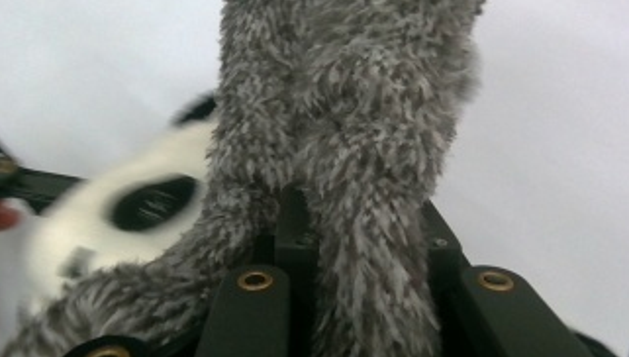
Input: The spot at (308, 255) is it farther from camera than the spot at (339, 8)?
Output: No
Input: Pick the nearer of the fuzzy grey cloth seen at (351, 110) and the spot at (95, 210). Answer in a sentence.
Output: It's the fuzzy grey cloth seen at (351, 110).
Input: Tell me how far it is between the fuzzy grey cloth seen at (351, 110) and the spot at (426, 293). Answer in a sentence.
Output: It comes to 4.0 cm.
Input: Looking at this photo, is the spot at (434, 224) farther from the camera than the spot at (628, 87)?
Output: No
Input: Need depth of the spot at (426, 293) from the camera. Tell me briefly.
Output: 7.7 cm or so.
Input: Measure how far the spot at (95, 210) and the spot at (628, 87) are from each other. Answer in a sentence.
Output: The distance is about 23.9 cm.
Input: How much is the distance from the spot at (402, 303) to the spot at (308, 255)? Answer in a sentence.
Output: My estimate is 1.9 cm.
